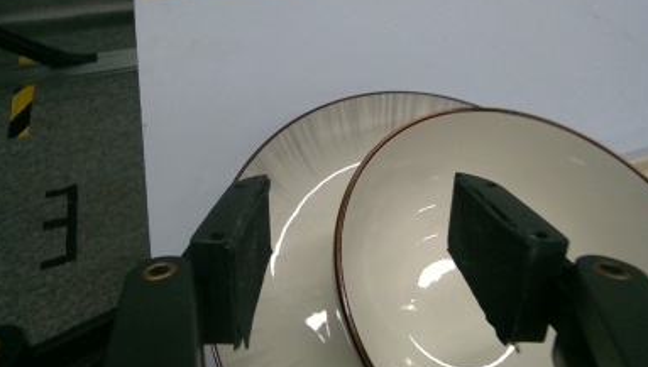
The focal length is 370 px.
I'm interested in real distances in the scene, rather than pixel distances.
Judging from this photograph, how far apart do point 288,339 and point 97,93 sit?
116.0cm

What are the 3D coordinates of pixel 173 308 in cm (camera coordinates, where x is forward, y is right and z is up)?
(5.8, -2.4, -2.0)

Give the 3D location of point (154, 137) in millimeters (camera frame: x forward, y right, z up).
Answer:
(207, -96, 26)

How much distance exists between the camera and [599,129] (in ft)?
0.759

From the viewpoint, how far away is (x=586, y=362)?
59 millimetres

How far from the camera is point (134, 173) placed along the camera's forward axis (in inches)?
36.90

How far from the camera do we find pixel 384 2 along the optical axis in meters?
0.285

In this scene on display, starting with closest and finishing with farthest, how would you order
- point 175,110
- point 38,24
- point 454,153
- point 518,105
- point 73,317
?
point 454,153 → point 175,110 → point 518,105 → point 73,317 → point 38,24

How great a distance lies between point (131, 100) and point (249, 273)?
114.4cm

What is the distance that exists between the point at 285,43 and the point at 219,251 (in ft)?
0.702

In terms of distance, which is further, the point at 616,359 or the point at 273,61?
the point at 273,61

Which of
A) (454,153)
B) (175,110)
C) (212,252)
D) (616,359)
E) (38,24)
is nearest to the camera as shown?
(616,359)

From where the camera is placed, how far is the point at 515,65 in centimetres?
25.7

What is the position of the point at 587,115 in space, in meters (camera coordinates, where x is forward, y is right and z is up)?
(0.237, 0.172, 0.044)

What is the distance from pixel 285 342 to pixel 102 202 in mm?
907

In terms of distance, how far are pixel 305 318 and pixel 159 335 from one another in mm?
112

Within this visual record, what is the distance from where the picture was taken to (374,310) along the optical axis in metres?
0.160

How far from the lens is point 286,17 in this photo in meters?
0.268

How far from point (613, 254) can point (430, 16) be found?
0.216 metres

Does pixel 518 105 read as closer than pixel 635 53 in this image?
Yes

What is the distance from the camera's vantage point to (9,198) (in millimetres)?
883

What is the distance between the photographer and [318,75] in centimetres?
24.0

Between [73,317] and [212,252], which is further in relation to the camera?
[73,317]
